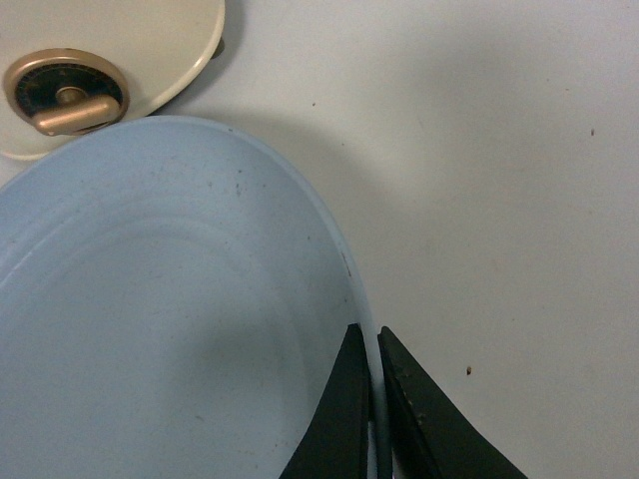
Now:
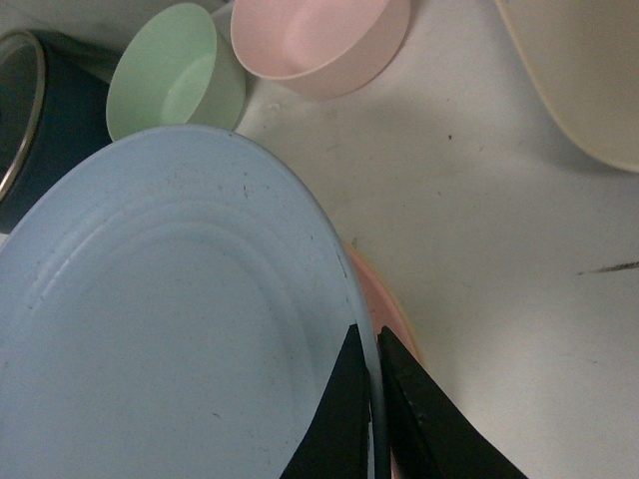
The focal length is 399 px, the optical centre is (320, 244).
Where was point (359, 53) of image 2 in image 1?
out of view
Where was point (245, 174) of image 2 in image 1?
moved
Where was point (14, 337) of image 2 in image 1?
out of view
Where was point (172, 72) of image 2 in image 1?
out of view
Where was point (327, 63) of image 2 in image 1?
out of view
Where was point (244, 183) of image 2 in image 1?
moved
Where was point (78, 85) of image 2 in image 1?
out of view
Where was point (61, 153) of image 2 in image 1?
out of view
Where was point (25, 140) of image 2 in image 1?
out of view
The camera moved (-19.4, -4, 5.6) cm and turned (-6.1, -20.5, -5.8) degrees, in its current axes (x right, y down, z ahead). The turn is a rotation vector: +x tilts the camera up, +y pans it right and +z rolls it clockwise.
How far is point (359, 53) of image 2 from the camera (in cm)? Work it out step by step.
Same point in image 1: out of view, so can't triangulate
Depth ~ 22.1 cm
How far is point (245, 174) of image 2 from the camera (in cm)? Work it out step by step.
Same point in image 1: it moved, so can't triangulate
Depth ~ 14.8 cm
